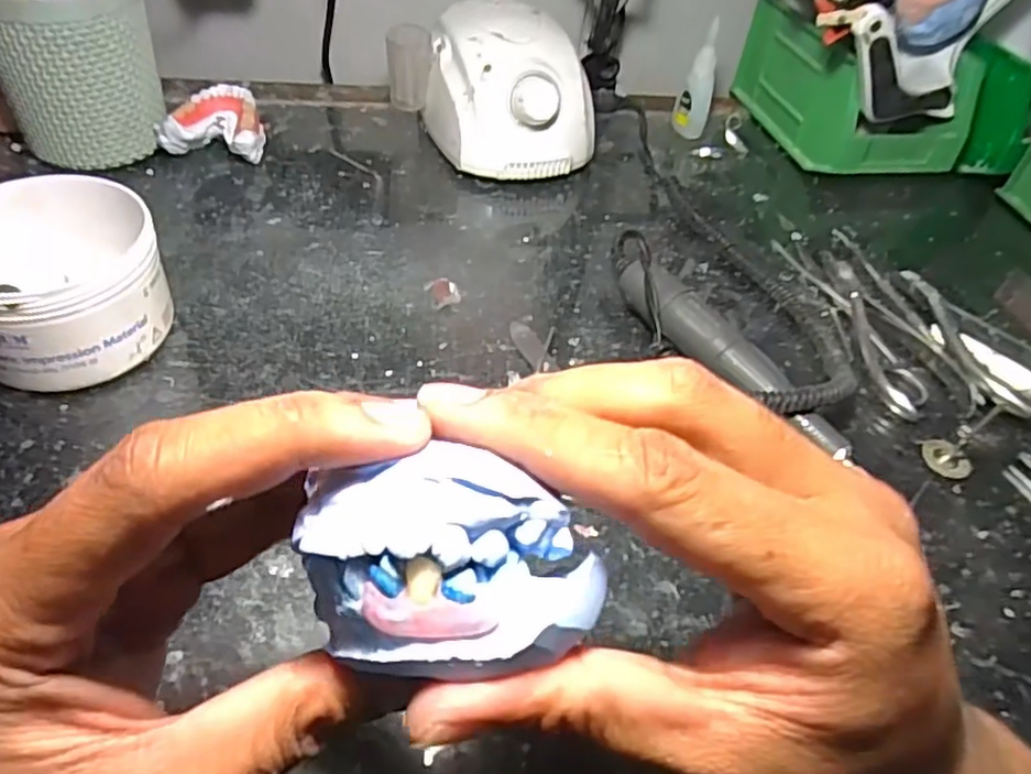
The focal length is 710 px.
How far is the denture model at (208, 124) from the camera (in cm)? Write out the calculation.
Endpoints: (156, 128), (265, 127)
Physical size ≈ 7.5 cm
Size in the image = √((265 − 156)² + (128 − 127)²) = 109 px
Depth = focal length × physical size / size in the image = 710 × 7.5 / 109 = 48.9 cm
